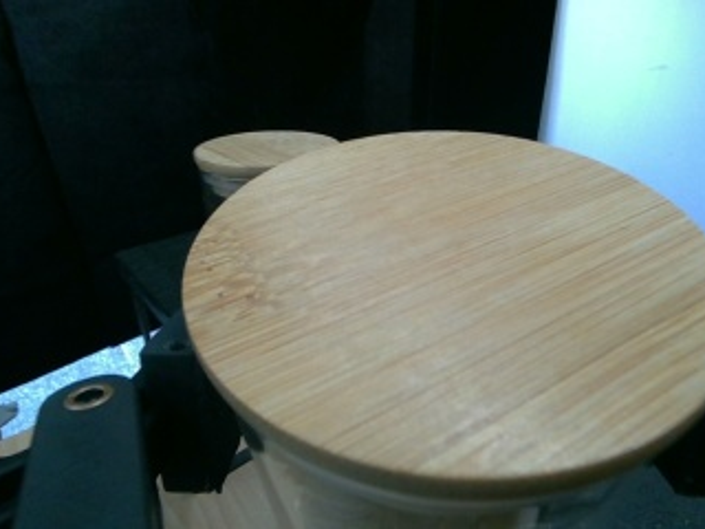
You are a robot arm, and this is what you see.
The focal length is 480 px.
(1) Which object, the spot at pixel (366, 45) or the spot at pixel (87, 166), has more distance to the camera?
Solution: the spot at pixel (366, 45)
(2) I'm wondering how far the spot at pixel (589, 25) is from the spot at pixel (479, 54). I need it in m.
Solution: around 0.41 m
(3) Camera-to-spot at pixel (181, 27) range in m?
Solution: around 1.10 m
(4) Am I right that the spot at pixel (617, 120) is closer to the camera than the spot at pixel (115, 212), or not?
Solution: no
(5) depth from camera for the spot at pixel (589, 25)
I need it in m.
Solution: around 1.50 m
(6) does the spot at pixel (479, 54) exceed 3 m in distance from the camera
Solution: no
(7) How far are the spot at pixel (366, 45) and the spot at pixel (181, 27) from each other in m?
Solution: around 0.54 m
